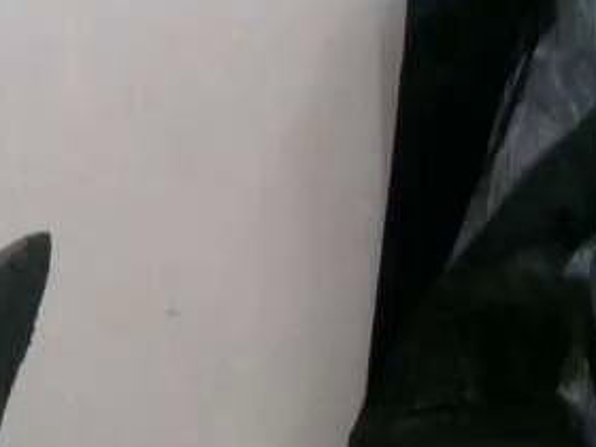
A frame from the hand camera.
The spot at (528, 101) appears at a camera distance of 41 centimetres.
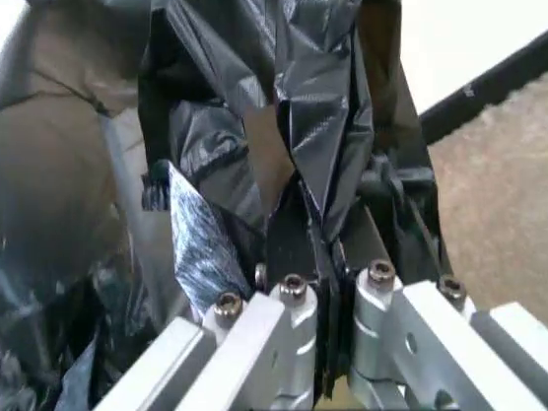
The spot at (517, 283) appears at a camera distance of 38 centimetres.
